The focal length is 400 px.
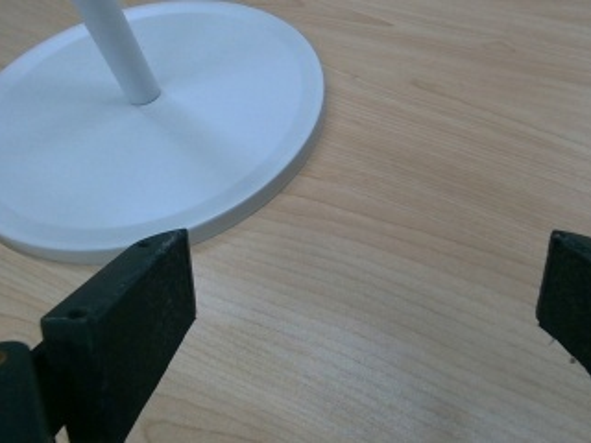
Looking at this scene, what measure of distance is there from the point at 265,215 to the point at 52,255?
98mm

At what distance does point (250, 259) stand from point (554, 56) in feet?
0.751

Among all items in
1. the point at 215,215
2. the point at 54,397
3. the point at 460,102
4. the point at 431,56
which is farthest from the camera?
the point at 431,56

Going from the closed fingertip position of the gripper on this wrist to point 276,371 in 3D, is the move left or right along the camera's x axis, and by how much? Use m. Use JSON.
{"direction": "left", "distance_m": 0.026}

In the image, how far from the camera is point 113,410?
6.7 cm

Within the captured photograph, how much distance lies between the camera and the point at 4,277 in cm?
19.4

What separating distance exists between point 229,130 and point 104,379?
17.1 cm

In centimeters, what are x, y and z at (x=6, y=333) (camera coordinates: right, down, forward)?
(-12.0, 4.7, 17.8)

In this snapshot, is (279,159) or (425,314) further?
(279,159)

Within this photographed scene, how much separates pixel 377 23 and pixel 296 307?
0.712 ft

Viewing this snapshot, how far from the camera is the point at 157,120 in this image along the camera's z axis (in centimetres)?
22.9

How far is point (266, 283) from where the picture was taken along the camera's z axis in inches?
6.94

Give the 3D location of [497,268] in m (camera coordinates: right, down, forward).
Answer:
(0.087, 0.020, 0.166)

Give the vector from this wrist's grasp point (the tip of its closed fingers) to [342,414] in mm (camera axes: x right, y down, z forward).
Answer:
(-2, 63, 31)

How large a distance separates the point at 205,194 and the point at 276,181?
0.112ft

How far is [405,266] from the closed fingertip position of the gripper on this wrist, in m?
0.069

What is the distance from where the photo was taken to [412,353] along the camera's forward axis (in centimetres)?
15.1

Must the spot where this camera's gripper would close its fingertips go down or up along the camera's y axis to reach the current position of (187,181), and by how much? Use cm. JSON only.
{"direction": "up", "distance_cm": 2.6}

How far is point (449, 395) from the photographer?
0.141 m

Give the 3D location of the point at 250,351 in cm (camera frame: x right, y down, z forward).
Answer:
(-1.7, 5.1, 16.0)

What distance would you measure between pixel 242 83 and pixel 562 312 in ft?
0.677

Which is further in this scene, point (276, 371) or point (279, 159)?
point (279, 159)

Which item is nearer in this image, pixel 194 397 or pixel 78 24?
pixel 194 397

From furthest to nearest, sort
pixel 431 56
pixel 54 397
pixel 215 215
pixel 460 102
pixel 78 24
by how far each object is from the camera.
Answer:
1. pixel 78 24
2. pixel 431 56
3. pixel 460 102
4. pixel 215 215
5. pixel 54 397

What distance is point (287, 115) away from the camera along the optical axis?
0.221m

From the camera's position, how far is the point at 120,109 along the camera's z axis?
0.238 m

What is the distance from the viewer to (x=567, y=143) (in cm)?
20.0
